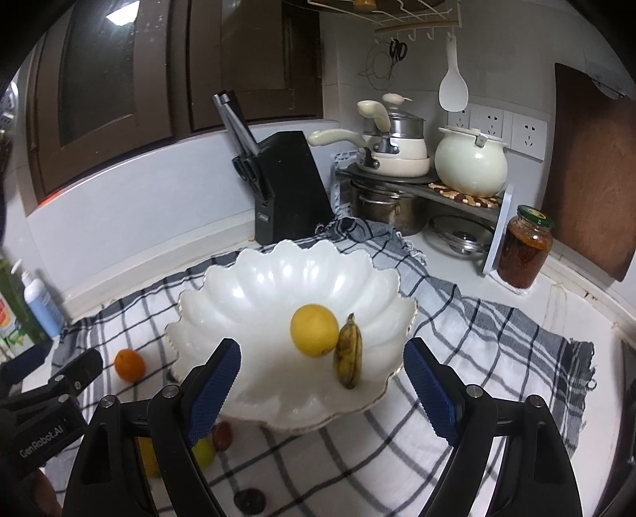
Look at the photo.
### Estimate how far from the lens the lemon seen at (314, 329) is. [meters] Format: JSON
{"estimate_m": 0.254}

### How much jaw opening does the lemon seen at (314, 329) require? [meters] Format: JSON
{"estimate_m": 0.053}

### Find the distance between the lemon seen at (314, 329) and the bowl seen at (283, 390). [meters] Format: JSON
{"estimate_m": 0.077}

